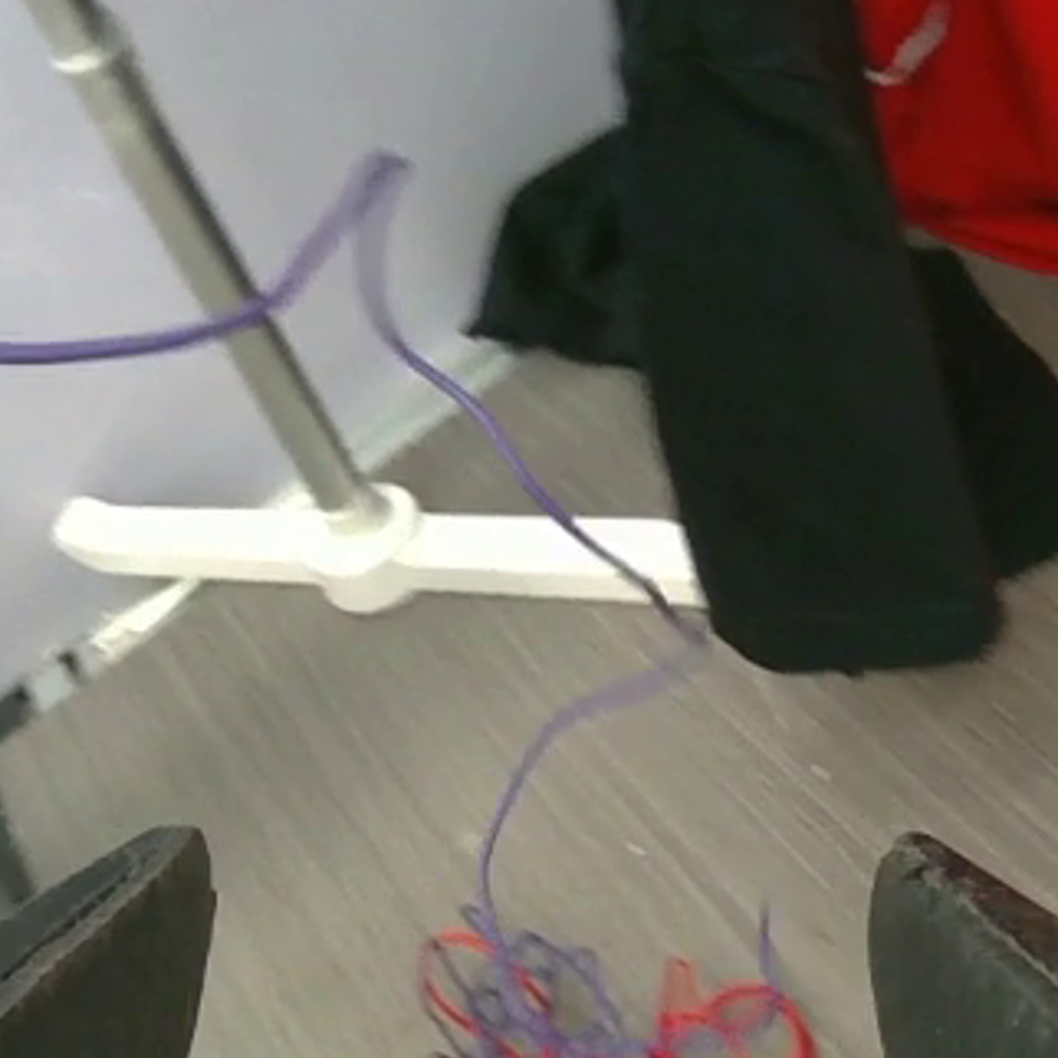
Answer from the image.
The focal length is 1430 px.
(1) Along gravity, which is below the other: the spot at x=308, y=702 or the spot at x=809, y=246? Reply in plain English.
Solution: The spot at x=308, y=702 is lower.
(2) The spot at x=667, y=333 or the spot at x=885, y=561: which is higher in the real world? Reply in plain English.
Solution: The spot at x=667, y=333 is higher.
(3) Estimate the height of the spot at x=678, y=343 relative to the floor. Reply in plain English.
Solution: It's 22.2 centimetres up.
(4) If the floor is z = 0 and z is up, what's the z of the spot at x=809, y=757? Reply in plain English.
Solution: It's 0.0 centimetres up.
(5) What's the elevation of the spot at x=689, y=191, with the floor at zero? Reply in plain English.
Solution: Its height is 26.0 centimetres.
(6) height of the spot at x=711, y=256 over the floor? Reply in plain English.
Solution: Its height is 24.4 centimetres.
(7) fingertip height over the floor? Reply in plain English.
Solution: I'd estimate 32.4 centimetres.
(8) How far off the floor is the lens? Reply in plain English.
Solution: The camera is at 44.8 centimetres.
